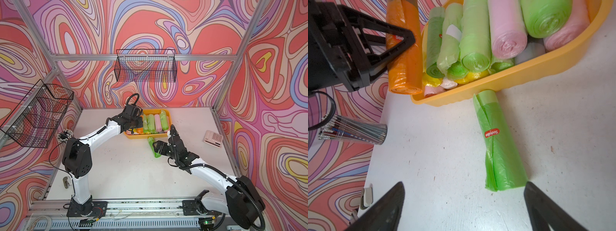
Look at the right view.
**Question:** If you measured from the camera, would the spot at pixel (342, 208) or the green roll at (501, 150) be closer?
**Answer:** green roll at (501, 150)

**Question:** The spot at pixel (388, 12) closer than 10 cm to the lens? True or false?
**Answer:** False

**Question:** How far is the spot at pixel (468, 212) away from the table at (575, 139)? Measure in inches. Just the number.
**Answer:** 8.0

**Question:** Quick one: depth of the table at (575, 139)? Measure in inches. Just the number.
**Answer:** 6.5

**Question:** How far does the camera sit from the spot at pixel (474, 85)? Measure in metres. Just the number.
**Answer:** 0.204

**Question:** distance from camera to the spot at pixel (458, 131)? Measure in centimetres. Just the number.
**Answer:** 29.7

